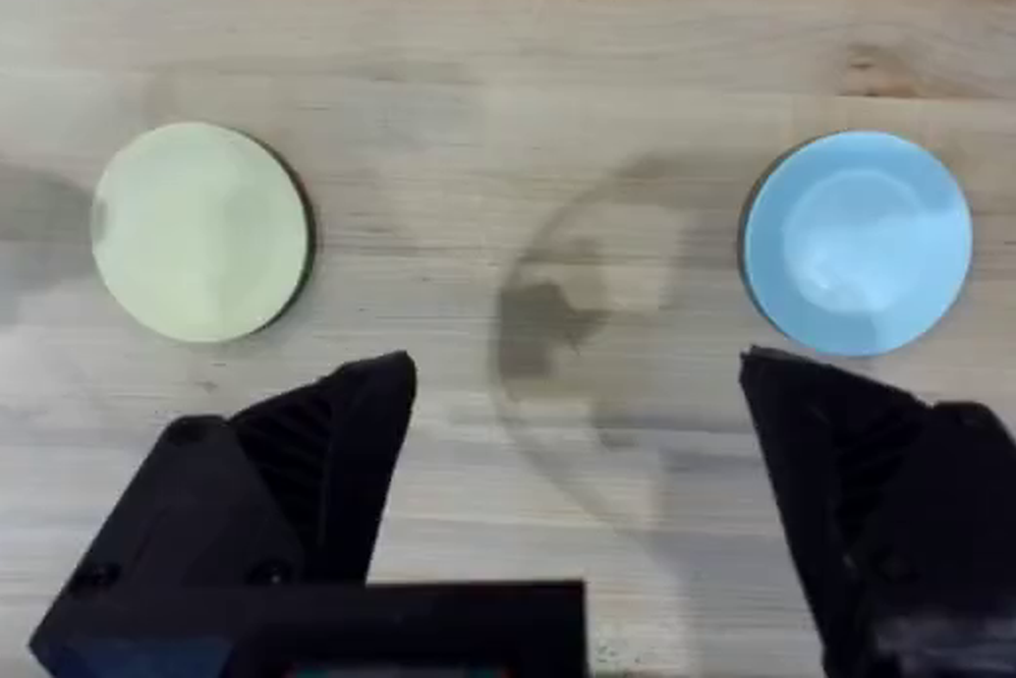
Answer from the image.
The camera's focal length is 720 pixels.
Not the length, the width: how wide is the blue plate seen at [859, 215], in m?
~0.115 m.
Depth of the yellow plate seen at [199, 213] from the viewer, in m?
~0.381 m.
Looking at the picture, what's the actual width of the yellow plate seen at [199, 213], in m?
~0.117 m.
